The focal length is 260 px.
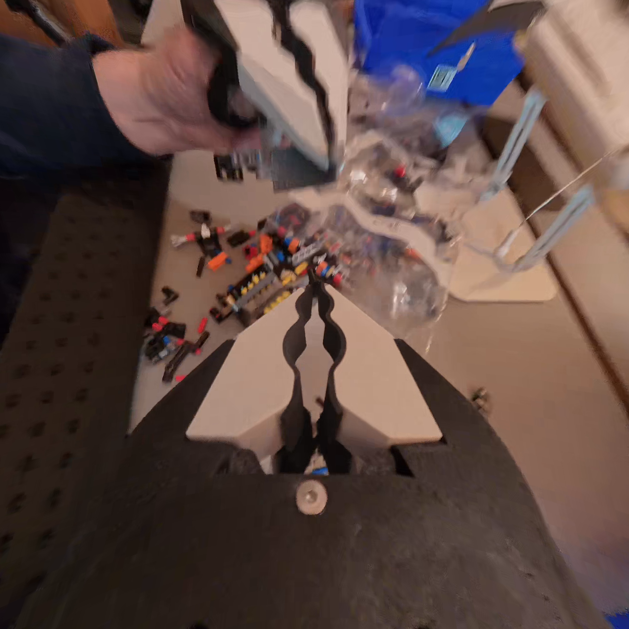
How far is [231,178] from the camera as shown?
0.542 ft

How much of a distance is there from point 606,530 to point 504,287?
25.3 cm

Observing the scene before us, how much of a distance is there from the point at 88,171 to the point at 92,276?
0.451 feet

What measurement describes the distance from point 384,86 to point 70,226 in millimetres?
447

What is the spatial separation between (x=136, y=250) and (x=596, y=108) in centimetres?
39.3

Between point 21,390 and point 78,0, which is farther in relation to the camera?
point 78,0

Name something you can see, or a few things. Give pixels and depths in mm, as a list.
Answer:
- white stand (504, 282): 342 mm

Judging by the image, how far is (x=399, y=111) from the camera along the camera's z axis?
39.9 cm

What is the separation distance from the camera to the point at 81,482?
0.584 feet

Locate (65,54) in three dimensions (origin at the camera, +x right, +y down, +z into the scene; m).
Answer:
(-0.208, -0.218, 0.221)

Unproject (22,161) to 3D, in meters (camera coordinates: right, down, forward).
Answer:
(-0.285, -0.150, 0.258)

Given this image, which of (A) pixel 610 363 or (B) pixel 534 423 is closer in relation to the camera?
(B) pixel 534 423

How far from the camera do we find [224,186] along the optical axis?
13.22 inches

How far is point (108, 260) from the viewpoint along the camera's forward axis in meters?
0.245

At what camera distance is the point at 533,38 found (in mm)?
255

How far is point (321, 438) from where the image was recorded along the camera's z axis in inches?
9.05

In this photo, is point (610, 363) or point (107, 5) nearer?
point (610, 363)

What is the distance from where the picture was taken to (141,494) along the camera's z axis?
0.053m
